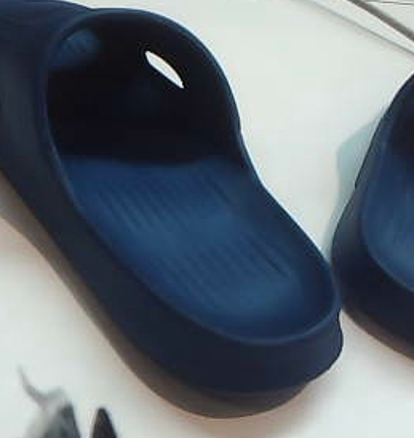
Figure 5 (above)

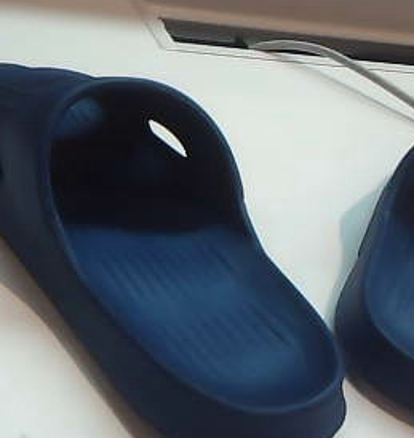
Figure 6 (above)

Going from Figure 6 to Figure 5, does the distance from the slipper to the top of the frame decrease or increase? decrease
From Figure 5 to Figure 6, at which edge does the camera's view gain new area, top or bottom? top
